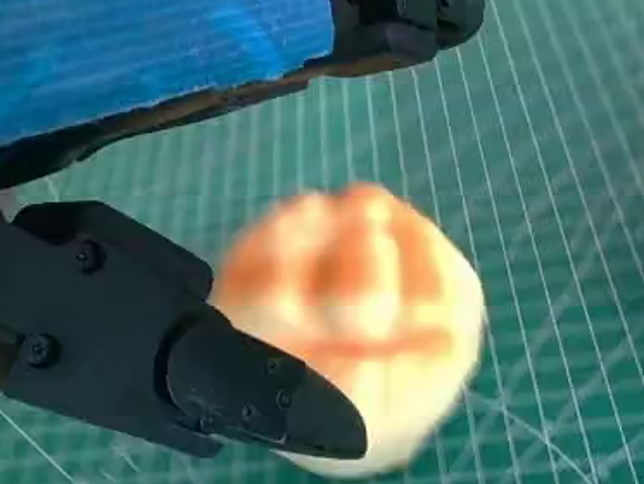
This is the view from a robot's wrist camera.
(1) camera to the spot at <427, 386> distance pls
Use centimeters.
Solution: 15.2cm.
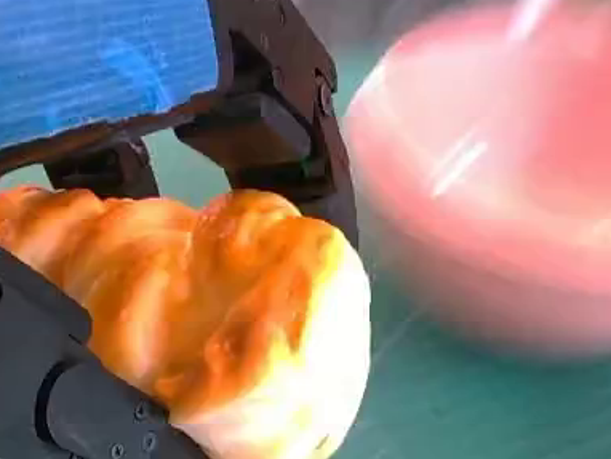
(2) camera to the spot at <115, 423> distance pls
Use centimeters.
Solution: 9.2cm.
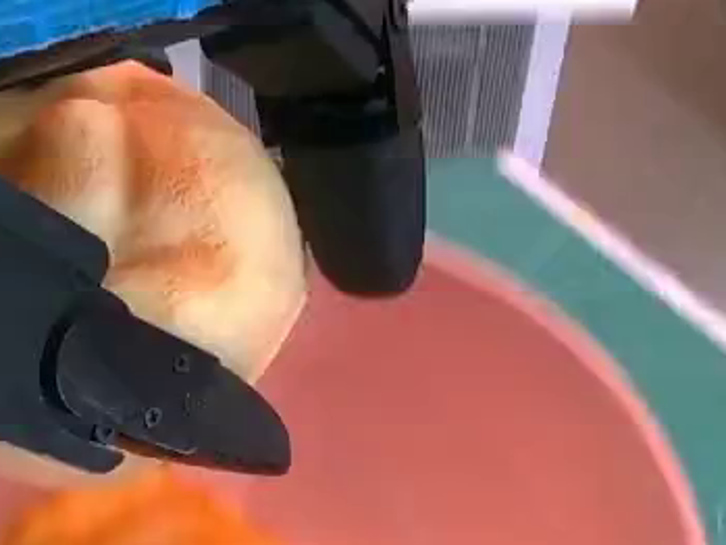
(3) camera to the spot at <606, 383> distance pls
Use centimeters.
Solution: 20.1cm.
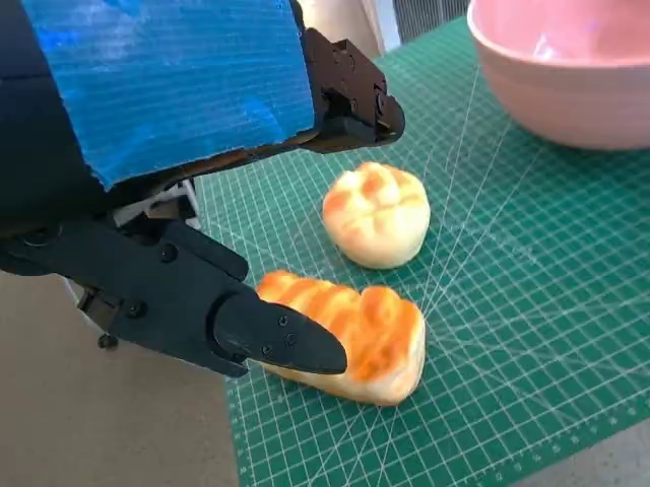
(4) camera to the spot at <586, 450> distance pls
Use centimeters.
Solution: 17.5cm.
